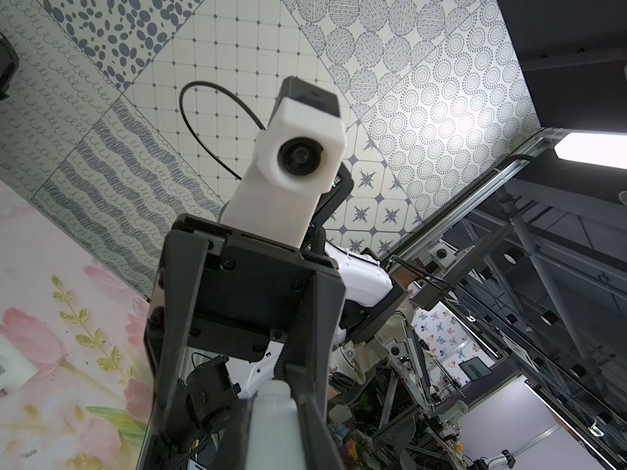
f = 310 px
Give me the range from the camera to pixel (114, 305). (Unit: inches) Round it.
22
Give an estimate of the distance between pixel (167, 283) and pixel (525, 137). (Unit: inches) Round it.
37
From where the camera sits, does pixel (167, 283) lie nearer than pixel (123, 108)?
yes
Does pixel (525, 137) or pixel (161, 139) sit farther from the camera?
pixel (525, 137)
Pixel (327, 179) is how far from the camera, in inches? Round it.
6
Looking at this photo, what's the depth of pixel (333, 22), in inches? Round it.
24
Tell me the distance between pixel (327, 179) and pixel (161, 139). (Unit: inches) Round it.
23
Now find how far pixel (333, 22) is from pixel (114, 305). (Unit: inches) Round it.
27
